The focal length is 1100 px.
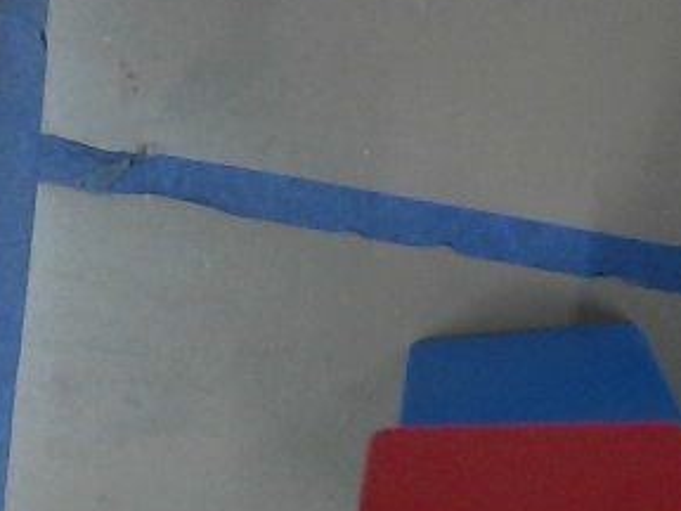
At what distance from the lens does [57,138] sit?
221mm

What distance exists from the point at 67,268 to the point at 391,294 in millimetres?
66

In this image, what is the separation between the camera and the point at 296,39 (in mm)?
210

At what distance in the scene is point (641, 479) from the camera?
148 millimetres

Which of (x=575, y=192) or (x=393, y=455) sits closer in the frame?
(x=393, y=455)

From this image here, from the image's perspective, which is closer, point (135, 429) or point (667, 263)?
point (667, 263)

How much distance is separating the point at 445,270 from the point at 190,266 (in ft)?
0.169

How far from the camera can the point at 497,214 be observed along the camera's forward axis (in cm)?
21.6

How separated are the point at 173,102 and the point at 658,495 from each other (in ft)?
0.397

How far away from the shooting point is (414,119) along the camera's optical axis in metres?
0.213

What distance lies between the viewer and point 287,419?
0.234 metres

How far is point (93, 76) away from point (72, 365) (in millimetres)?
61

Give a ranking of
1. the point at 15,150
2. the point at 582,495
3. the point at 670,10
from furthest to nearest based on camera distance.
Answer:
the point at 15,150 > the point at 670,10 > the point at 582,495

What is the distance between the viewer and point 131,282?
0.750 feet

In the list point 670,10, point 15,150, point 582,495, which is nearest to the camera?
point 582,495

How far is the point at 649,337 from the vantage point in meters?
0.221

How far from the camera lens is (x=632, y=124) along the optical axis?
0.683 ft

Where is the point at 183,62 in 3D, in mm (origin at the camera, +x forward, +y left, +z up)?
(214, 30, 37)

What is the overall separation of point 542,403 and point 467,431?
2.8cm

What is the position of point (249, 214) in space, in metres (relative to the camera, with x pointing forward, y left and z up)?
(0.221, 0.018, 0.008)

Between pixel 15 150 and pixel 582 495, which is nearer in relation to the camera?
pixel 582 495

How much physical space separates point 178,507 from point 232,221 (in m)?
0.066

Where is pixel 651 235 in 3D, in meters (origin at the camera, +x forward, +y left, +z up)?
(0.214, -0.062, 0.004)
